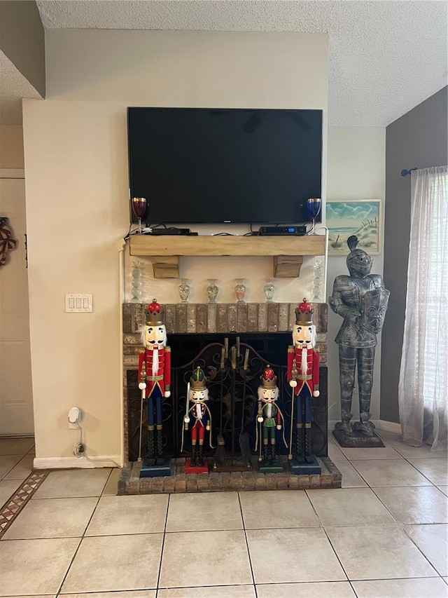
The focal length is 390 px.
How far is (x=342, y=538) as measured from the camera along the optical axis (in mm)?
1835

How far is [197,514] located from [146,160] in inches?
80.3

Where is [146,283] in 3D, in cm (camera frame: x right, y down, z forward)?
(-49, -10, 245)

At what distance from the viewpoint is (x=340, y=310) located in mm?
2855

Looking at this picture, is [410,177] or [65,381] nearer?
[65,381]

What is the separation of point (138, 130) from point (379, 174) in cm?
203

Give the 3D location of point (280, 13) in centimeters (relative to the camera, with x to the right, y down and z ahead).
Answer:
(32, -163, 221)

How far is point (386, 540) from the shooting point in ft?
6.00

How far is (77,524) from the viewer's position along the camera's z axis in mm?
1959

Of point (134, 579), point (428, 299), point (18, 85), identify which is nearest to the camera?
point (134, 579)

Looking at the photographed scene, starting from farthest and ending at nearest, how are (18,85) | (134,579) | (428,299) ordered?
(428,299)
(18,85)
(134,579)

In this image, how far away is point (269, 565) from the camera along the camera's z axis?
1.67 metres

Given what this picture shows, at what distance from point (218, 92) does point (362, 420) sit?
2.53m

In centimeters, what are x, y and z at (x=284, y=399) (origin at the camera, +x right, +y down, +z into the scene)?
(40, 66, 252)

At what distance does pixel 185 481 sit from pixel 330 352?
1640 mm

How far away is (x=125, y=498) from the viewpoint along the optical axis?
7.13 feet

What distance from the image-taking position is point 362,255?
2852 millimetres

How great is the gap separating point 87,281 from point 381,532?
214cm

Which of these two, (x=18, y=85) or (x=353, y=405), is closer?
(x=18, y=85)

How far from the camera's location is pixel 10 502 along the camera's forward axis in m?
2.15

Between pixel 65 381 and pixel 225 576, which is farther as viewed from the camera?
pixel 65 381

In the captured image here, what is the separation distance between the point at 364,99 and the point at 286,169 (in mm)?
1088

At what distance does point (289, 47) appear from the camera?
7.88ft
